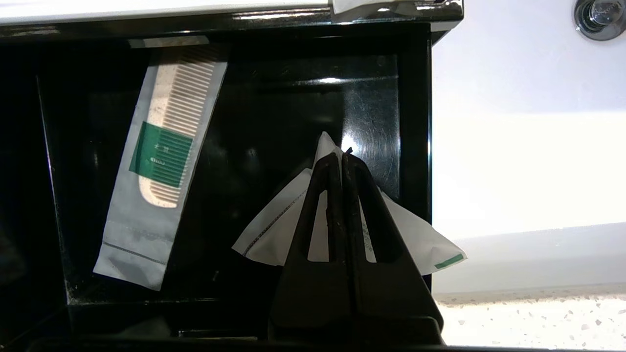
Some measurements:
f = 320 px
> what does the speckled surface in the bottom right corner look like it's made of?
stone or terrazzo
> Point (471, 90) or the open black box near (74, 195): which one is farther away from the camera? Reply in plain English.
Probably point (471, 90).
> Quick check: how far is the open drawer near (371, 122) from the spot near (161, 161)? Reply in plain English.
Somewhere around 113 mm.
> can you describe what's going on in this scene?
a black gripper is reaching into a glossy black compartment and seems to be closed on a pale packet. another packet with a comb showing through it and a green band lies on the left. to the right there's a shiny white surface and a bit of speckled surface below it.
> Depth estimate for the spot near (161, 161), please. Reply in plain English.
About 168 mm from the camera.
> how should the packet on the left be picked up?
pinch it gently across its narrow width so the comb inside doesn't bend or snap.
